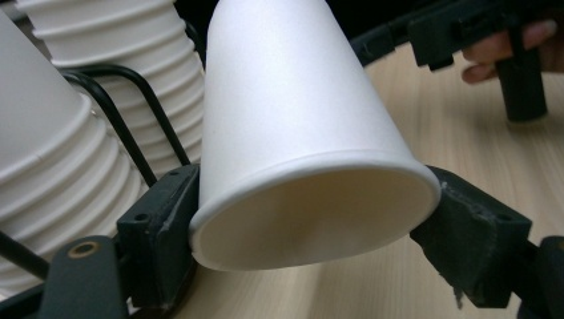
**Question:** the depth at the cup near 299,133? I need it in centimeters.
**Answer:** about 5.8 centimeters

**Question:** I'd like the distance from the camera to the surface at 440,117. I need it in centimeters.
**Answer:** about 27.5 centimeters

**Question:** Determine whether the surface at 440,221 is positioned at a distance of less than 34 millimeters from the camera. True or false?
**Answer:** false

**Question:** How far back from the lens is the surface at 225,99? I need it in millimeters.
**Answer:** about 77 millimeters

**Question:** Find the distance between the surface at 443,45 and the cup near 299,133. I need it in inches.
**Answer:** about 5.0 inches

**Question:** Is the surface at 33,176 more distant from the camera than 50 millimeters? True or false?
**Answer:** true

